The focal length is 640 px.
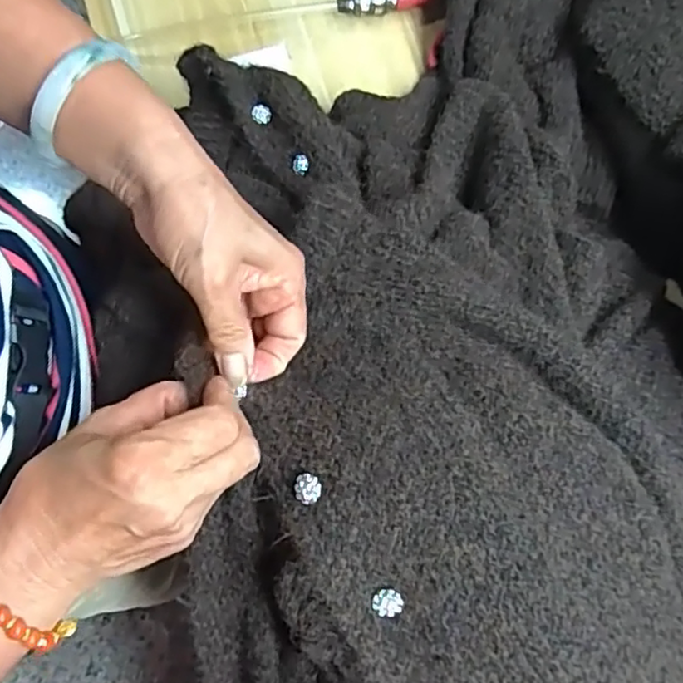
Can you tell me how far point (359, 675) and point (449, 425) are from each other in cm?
13.2

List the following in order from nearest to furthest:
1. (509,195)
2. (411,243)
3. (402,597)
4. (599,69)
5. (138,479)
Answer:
(138,479) → (402,597) → (411,243) → (509,195) → (599,69)

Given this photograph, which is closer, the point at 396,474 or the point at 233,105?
the point at 396,474

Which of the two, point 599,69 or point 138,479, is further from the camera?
point 599,69

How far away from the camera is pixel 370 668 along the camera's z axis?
31.2 centimetres

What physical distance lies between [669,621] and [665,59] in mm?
421

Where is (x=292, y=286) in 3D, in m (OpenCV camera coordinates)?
(-0.025, -0.029, 0.333)

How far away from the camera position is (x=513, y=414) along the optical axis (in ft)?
1.136

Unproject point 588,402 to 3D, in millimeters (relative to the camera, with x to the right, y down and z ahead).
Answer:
(145, 36, 375)

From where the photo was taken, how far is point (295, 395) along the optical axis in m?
0.343

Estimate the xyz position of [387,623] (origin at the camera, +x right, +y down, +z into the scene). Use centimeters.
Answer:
(2.3, 13.9, 31.5)

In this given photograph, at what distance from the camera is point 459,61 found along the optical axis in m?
0.566

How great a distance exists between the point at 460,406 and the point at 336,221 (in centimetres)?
13.4

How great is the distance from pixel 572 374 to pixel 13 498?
0.298 meters

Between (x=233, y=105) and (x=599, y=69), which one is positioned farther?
(x=599, y=69)

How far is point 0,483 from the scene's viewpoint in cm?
30.4

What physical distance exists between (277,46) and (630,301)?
394 mm

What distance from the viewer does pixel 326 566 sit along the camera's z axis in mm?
311

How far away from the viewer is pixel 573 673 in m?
0.309

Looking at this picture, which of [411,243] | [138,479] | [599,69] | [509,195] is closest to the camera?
[138,479]

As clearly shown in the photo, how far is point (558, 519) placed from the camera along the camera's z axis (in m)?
0.331

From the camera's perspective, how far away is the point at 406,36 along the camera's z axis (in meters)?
0.618
